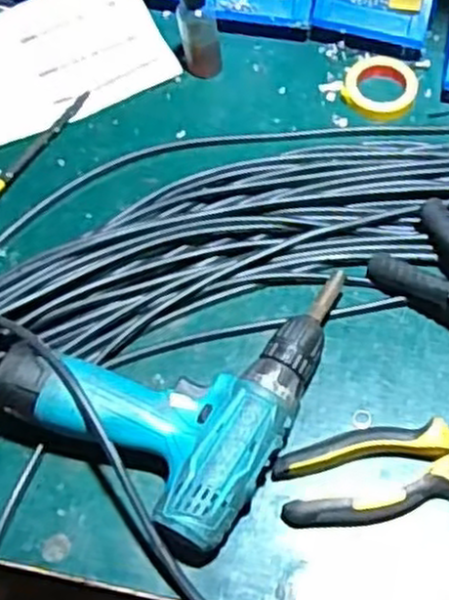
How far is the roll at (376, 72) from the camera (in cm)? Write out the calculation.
Edges: (340, 89), (419, 88)
Physical size ≈ 7.7 cm
Size in pixels = √((419 - 340)² + (89 - 88)²) = 79 px
Focal length ≈ 770 px
Depth = focal length · physical size / size in pixels = 770 · 7.7 / 79 = 75.1 cm
